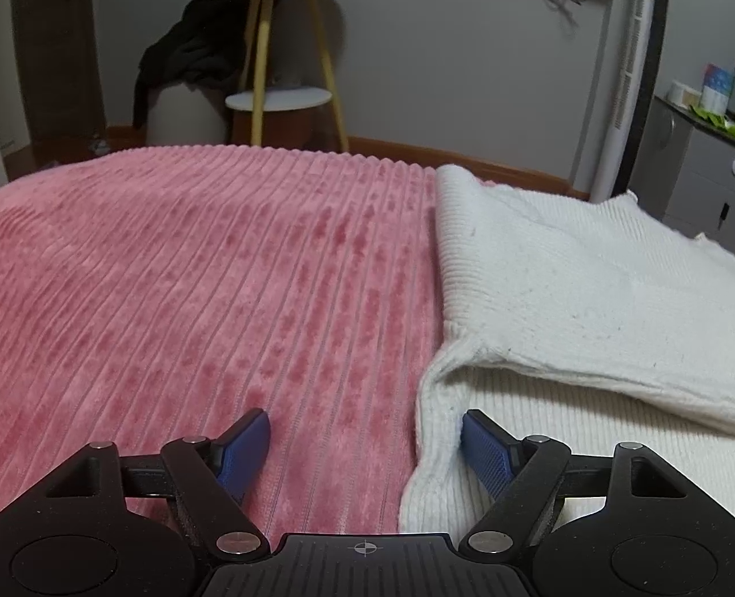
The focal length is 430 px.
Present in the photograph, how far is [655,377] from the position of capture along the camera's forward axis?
0.15 meters

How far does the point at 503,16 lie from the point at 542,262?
1.47 meters

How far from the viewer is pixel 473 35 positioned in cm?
130.1

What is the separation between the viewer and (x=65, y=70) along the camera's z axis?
1.74 meters

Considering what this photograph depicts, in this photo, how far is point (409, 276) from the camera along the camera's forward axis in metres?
0.23

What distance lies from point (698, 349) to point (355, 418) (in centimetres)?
18.5

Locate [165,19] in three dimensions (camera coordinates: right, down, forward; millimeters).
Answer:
(-923, -1303, 1503)

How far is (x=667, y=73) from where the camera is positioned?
1038 millimetres

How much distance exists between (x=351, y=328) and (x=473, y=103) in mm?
1525

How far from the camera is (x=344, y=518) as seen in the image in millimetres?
127

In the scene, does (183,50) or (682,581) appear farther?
(183,50)

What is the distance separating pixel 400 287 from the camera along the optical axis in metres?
0.22

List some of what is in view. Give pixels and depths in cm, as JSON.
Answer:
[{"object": "yellow-legged side table", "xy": [260, 57], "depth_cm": 116.2}, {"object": "white tower fan", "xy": [637, 64], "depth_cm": 93.6}, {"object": "white ribbed knit sweater", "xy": [608, 304], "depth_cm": 19.7}, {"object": "pink ribbed bedspread", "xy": [162, 293], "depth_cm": 20.7}]

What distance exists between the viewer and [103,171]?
32.9cm

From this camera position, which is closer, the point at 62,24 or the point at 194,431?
the point at 194,431

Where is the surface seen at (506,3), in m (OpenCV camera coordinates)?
(0.491, -1.044, 1.189)

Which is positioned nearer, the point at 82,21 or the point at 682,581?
the point at 682,581

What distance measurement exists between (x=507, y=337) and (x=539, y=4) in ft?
5.07
